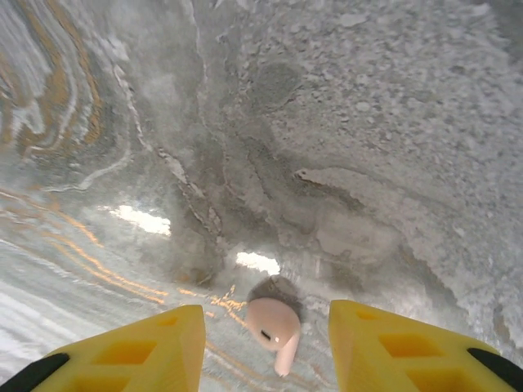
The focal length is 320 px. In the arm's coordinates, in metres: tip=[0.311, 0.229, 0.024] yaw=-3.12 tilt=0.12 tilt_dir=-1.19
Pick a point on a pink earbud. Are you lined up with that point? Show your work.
Pink earbud: pixel (273, 322)
Where the gripper would land: (267, 294)
Offset right in the picture ≈ 0.002 m
Offset up in the picture ≈ -0.007 m
Picture right, in the arm's axes = (cos(yaw), sin(yaw)) = (cos(-3.12), sin(-3.12)) = (-1.000, -0.022)
Picture up, in the arm's axes = (-sin(yaw), cos(yaw)) = (0.022, -1.000)
Move = offset right × picture right + offset up × picture up = 0.002 × (-1.000, -0.022) + (-0.007) × (0.022, -1.000) = (-0.002, 0.007) m
Goal = tip + move = (0.311, 0.229) + (-0.002, 0.007) = (0.309, 0.236) m
Length of the move = √((-0.002)² + 0.007²) = 0.007 m
Lined up (within 0.02 m)? 0.007 < 0.02, so yes
